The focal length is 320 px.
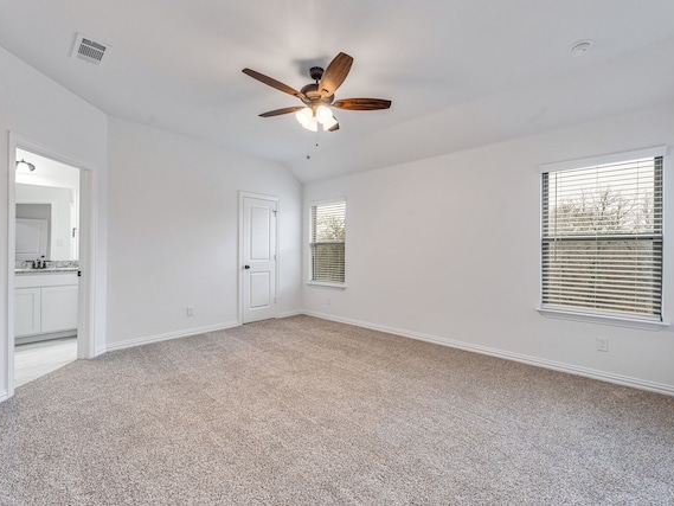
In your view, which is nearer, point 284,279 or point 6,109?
point 6,109

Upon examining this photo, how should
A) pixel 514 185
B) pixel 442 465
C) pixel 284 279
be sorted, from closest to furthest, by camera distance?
pixel 442 465 < pixel 514 185 < pixel 284 279

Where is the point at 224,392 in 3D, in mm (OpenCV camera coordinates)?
(-950, 1188, 2785)

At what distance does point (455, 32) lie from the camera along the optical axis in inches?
87.4

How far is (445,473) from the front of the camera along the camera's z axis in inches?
68.8

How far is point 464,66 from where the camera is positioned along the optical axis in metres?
2.63

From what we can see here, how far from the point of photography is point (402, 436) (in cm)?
210

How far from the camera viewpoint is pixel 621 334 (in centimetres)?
283

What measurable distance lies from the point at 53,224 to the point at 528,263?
6.81 m

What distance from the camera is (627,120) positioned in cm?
280

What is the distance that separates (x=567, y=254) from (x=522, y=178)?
919 mm

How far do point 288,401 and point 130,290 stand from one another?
266cm

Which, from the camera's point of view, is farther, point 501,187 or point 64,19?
point 501,187

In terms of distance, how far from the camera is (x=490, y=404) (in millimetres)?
2519

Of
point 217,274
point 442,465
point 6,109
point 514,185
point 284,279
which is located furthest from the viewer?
point 284,279

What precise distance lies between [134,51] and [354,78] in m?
1.75

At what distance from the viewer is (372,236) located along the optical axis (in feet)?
16.3

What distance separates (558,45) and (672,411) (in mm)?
2868

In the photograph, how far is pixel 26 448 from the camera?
6.70ft

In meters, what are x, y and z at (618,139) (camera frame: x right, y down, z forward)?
(2.58, -1.04, 2.84)

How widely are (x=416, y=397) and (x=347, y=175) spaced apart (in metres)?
3.64

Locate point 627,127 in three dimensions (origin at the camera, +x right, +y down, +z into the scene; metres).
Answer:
(2.61, -1.13, 2.80)

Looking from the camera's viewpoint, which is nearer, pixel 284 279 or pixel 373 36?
pixel 373 36
